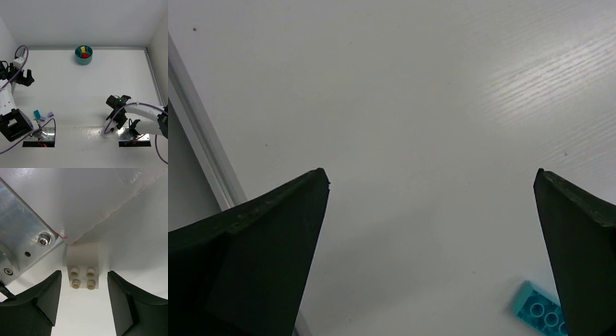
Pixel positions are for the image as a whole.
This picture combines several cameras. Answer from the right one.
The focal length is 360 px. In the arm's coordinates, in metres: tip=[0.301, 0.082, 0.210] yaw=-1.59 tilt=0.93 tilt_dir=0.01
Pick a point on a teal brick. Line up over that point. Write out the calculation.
Teal brick: at (542, 316)
Where the gripper would land: (447, 166)
Offset right in the image ≈ 0.090 m
Offset up in the image ≈ -0.139 m
Image right, in the arm's axes = (cos(yaw), sin(yaw)) = (cos(-1.59), sin(-1.59)) = (-0.019, -1.000)
Image up, in the arm's axes = (-sin(yaw), cos(yaw)) = (1.000, -0.019)
Move = offset right · image right + offset up · image up = 0.090 · (-0.019, -1.000) + (-0.139) · (1.000, -0.019) = (-0.141, -0.087) m
Target = tip + move = (0.301, 0.082) + (-0.141, -0.087) = (0.160, -0.005) m
Distance to move = √((-0.141)² + (-0.087)²) = 0.166 m
Lined up before the move (within 0.02 m)? 0.166 ≥ 0.02, so no
